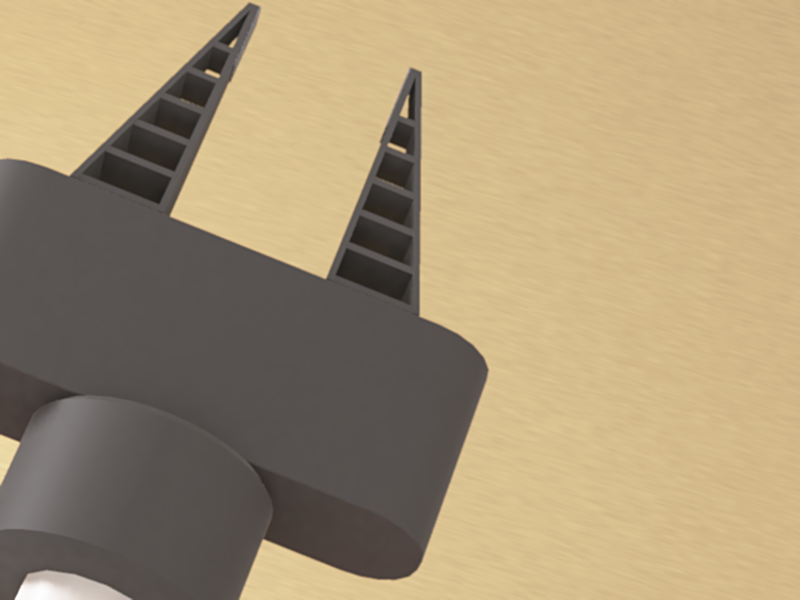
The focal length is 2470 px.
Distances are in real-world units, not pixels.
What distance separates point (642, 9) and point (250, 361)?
4.402ft

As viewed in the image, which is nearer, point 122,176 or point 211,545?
point 211,545

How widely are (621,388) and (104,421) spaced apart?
4.063 feet

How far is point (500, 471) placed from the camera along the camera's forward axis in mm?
1847

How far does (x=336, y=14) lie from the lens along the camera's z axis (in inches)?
77.51

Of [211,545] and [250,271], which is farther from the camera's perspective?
[250,271]

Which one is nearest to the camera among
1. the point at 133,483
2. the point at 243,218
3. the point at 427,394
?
the point at 133,483

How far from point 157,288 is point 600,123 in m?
1.283

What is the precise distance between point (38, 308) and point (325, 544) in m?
0.106

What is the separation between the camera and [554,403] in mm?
1868

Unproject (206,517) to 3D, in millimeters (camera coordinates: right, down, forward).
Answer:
(-52, 58, 660)

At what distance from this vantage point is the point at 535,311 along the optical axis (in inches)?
74.52

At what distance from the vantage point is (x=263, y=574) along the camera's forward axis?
1808 mm

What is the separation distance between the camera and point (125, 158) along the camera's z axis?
0.727 metres

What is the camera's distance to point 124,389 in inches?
26.76

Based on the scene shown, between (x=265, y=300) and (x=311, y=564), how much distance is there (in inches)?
44.46

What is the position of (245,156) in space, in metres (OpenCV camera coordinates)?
(-0.120, -0.112, 1.922)

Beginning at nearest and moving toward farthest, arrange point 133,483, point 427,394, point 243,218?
point 133,483 < point 427,394 < point 243,218

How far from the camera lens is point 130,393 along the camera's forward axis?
68.0 centimetres

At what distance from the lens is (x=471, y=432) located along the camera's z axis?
1856 mm

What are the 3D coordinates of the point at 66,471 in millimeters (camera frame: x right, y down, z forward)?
(-89, 46, 656)

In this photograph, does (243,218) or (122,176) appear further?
(243,218)

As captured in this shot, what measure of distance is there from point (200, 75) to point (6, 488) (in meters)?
0.151
